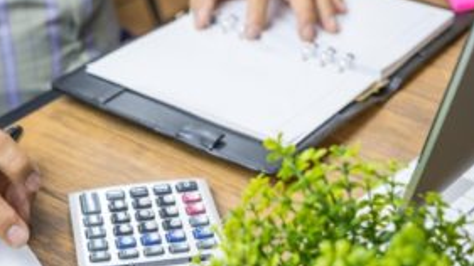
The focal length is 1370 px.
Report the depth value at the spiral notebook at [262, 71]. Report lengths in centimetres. 114.7 centimetres
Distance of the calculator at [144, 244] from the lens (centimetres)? 95.5 centimetres
